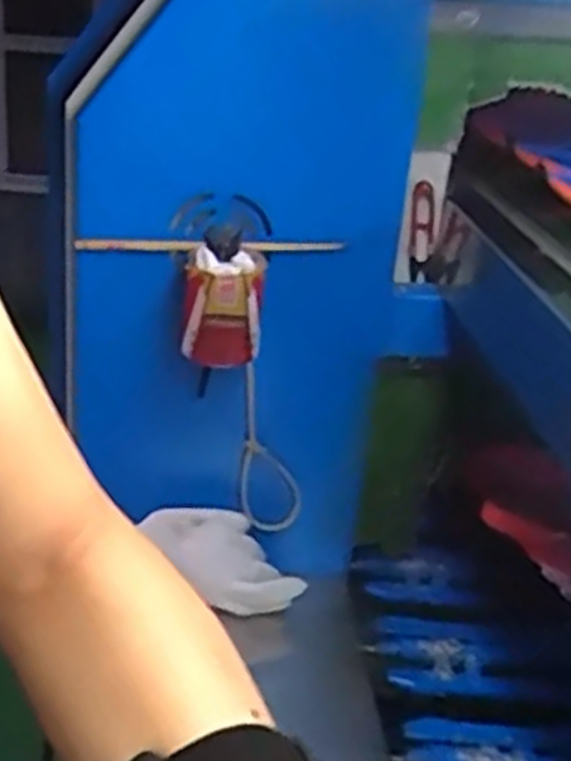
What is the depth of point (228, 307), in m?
0.784
